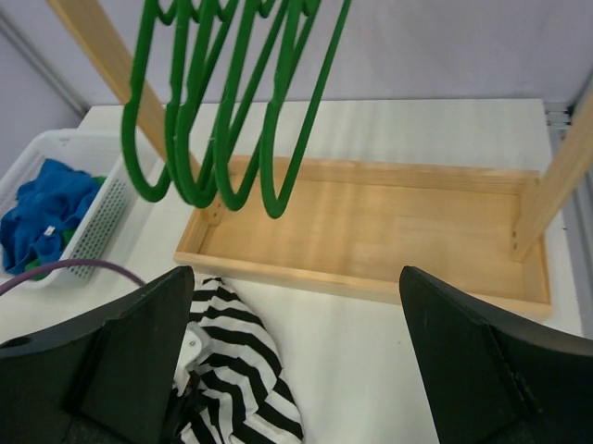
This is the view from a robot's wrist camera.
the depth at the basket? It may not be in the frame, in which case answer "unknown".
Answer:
Seen from the camera, the basket lies at a depth of 65.5 cm.
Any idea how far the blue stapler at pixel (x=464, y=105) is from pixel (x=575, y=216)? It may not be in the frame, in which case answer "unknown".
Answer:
unknown
